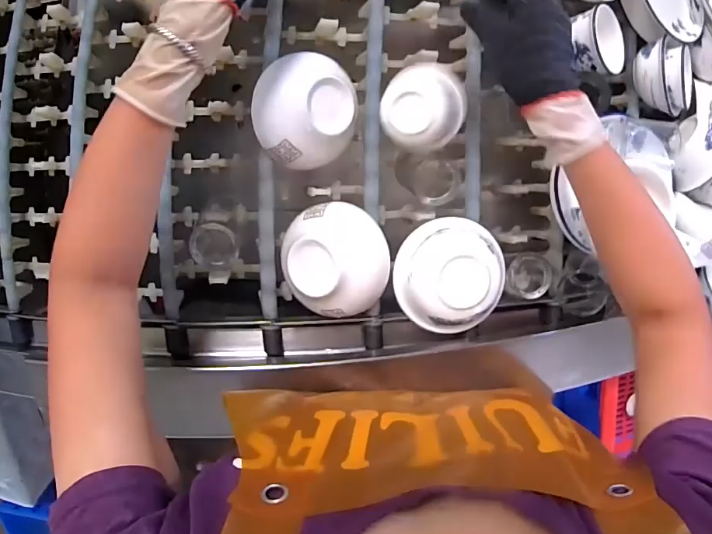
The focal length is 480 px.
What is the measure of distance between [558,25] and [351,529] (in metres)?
0.38

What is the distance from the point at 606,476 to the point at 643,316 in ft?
0.55

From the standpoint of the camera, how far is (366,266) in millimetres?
429

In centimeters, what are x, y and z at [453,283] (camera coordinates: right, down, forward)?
(8.8, 1.6, 43.0)

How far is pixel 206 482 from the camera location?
0.807ft

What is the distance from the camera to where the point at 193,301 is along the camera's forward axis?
1042 mm

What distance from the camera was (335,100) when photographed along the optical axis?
0.41 meters

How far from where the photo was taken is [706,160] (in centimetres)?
40.3

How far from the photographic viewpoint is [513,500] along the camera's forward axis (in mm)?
203

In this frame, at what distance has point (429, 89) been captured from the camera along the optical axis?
0.38 meters

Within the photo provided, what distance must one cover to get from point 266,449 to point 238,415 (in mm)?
51

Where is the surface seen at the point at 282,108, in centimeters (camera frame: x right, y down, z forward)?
(-6.8, -13.4, 39.9)

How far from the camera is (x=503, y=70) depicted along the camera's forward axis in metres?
0.35

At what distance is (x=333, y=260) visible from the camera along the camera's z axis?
422 mm

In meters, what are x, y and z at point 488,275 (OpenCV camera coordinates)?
(0.123, 0.009, 0.436)

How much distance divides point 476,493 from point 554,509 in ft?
0.13
